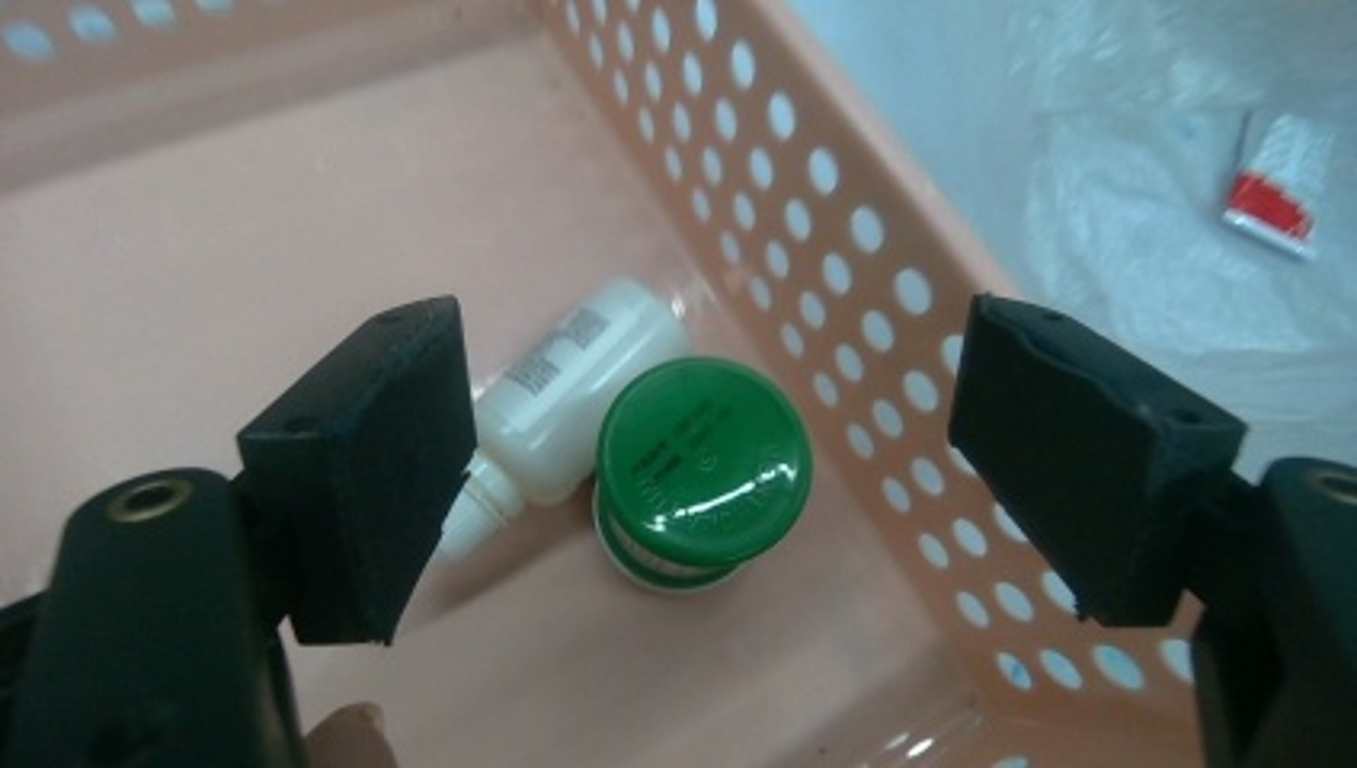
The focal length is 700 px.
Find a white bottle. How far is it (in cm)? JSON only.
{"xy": [564, 388], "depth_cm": 15.3}
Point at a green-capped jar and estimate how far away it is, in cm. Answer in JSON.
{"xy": [699, 475], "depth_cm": 12.7}
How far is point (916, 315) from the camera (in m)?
0.13
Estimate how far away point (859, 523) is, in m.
0.18
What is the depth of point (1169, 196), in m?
0.24
